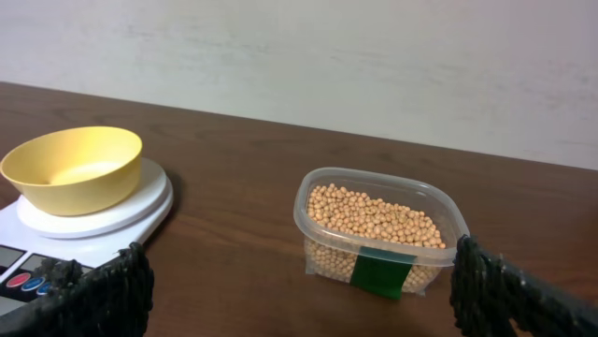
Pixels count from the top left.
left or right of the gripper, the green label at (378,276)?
I'd say right.
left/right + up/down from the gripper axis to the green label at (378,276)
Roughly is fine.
Shift 7 cm right and 13 cm down.
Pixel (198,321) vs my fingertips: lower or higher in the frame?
Pixel (198,321) is lower in the frame.
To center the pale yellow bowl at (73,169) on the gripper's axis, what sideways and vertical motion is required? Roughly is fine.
Move 25 cm left and 7 cm down.
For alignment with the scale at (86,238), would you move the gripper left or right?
Going by the photo, left.
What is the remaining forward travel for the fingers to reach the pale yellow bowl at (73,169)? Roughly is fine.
Approx. 23 cm.
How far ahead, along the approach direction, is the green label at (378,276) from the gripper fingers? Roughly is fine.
Close to 14 cm.
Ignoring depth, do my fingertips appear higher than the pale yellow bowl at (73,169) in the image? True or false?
False.
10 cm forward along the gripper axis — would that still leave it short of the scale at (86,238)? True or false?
True
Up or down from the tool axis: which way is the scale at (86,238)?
You'd move down.
